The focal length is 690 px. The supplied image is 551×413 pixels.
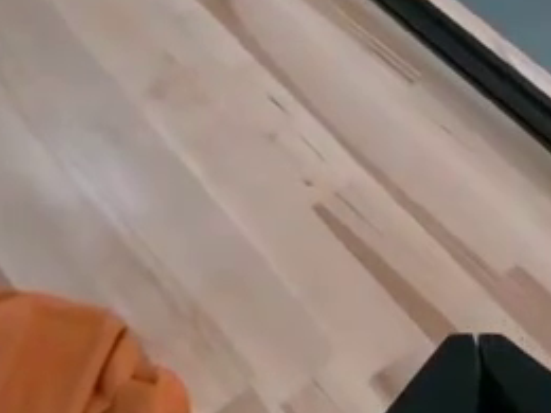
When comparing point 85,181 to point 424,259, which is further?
point 85,181

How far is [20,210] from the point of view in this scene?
1.698ft

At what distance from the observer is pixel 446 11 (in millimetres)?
490

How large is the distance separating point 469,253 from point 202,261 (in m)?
0.171

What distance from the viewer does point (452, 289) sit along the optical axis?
40.2 centimetres

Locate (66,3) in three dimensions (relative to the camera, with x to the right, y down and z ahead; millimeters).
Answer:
(-164, -164, 611)

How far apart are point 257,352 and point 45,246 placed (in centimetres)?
17.1

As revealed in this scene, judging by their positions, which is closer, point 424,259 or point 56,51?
point 424,259

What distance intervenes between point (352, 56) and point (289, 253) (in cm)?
16.0

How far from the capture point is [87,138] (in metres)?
0.534

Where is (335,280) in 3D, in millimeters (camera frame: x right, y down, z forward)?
(38, 46, 426)

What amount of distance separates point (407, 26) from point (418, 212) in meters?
0.156

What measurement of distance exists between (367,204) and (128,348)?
16.9cm

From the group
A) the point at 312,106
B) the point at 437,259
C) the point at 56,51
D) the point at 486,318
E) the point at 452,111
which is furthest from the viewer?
the point at 56,51

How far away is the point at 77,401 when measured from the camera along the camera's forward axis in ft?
1.338

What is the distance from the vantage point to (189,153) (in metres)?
0.504

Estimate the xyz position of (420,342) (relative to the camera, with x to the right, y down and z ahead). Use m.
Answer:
(0.085, 0.079, 0.392)

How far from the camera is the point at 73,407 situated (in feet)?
1.335

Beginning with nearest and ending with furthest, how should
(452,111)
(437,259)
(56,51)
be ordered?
1. (437,259)
2. (452,111)
3. (56,51)

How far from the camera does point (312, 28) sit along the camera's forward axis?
0.531 metres

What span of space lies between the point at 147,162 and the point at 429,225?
205 millimetres

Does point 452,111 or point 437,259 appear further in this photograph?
point 452,111

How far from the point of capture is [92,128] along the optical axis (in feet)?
1.764
